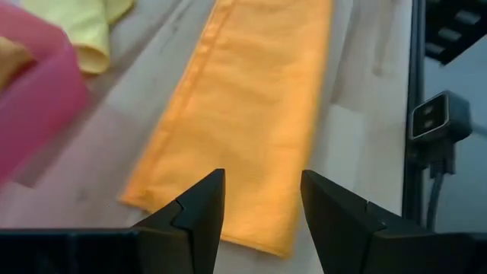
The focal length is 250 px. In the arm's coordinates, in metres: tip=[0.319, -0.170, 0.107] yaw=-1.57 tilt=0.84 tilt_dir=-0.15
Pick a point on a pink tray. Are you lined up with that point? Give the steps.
Pink tray: at (42, 100)
Where the gripper would land if lowered vertically: (234, 224)
Gap right in the image ~ -0.159 m
Gap up in the image ~ 0.082 m
Image right, in the arm's axes = (cos(yaw), sin(yaw)) = (cos(-1.57), sin(-1.57)) = (0.001, -1.000)
Image up, in the arm's axes = (-sin(yaw), cos(yaw)) = (1.000, 0.001)
Move = gap right * image right + gap up * image up = -0.159 * (0.001, -1.000) + 0.082 * (1.000, 0.001) = (0.082, 0.159) m
New position = tip + move = (0.319, -0.170) + (0.082, 0.159) = (0.401, -0.011) m
Distance to move = sqrt(0.082**2 + 0.159**2) = 0.179 m
Lined up (within 0.02 m)? 0.179 >= 0.02, so no
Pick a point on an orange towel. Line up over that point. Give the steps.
Orange towel: at (236, 125)
Where the gripper would land if lowered vertically: (234, 224)
Gap right in the image ~ -0.001 m
Gap up in the image ~ 0.097 m
Image right, in the arm's axes = (cos(yaw), sin(yaw)) = (cos(-1.57), sin(-1.57)) = (0.001, -1.000)
Image up, in the arm's axes = (-sin(yaw), cos(yaw)) = (1.000, 0.001)
Move = gap right * image right + gap up * image up = -0.001 * (0.001, -1.000) + 0.097 * (1.000, 0.001) = (0.097, 0.001) m
New position = tip + move = (0.319, -0.170) + (0.097, 0.001) = (0.416, -0.169) m
Distance to move = sqrt(0.097**2 + 0.001**2) = 0.097 m
Lined up before the move (within 0.02 m)? 0.097 >= 0.02, so no
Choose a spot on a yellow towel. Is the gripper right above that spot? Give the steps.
Yellow towel: at (84, 17)
Where the gripper would land if lowered vertically: (234, 224)
Gap right in the image ~ -0.171 m
Gap up in the image ~ 0.204 m
Image right, in the arm's axes = (cos(yaw), sin(yaw)) = (cos(-1.57), sin(-1.57)) = (0.001, -1.000)
Image up, in the arm's axes = (-sin(yaw), cos(yaw)) = (1.000, 0.001)
Move = gap right * image right + gap up * image up = -0.171 * (0.001, -1.000) + 0.204 * (1.000, 0.001) = (0.204, 0.171) m
New position = tip + move = (0.319, -0.170) + (0.204, 0.171) = (0.523, 0.001) m
Distance to move = sqrt(0.204**2 + 0.171**2) = 0.266 m
Lined up (within 0.02 m)? 0.266 >= 0.02, so no
